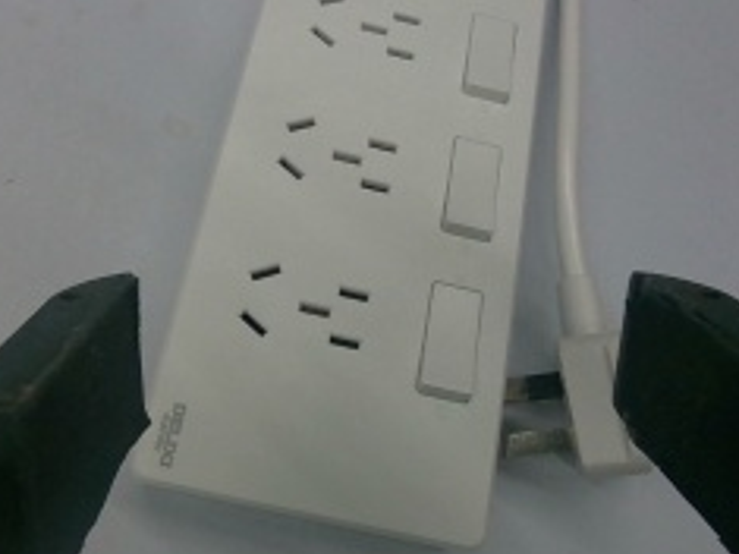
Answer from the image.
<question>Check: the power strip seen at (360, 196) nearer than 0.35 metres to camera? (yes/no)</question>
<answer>Yes</answer>
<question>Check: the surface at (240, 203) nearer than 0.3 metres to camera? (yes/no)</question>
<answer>Yes</answer>
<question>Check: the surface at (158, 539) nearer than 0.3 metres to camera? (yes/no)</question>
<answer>Yes</answer>
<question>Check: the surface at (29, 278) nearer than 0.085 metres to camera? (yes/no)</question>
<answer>No</answer>
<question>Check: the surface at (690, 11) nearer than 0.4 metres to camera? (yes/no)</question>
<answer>Yes</answer>
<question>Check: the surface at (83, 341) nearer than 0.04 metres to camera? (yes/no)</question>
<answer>No</answer>
